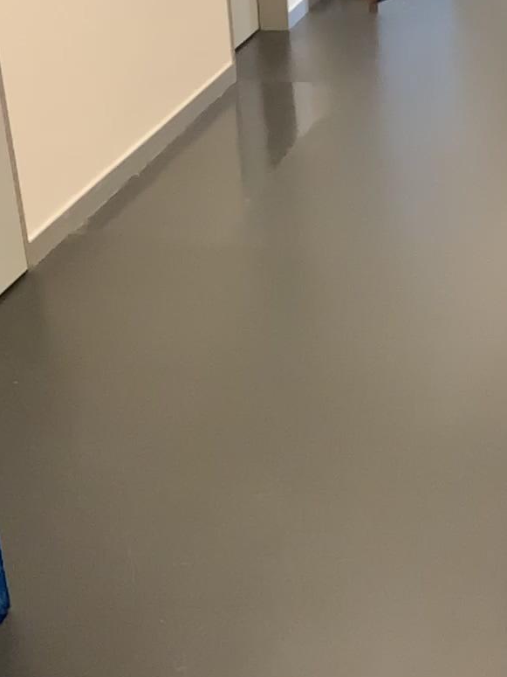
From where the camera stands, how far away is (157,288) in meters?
4.02

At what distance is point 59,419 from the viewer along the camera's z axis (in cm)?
330

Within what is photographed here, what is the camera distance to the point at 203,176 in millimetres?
4962

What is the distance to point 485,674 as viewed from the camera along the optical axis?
7.49 feet

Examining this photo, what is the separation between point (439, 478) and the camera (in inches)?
114

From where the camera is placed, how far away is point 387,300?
381cm

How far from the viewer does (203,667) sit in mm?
2383

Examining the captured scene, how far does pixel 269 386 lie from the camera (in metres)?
3.38

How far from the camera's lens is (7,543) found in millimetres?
2810
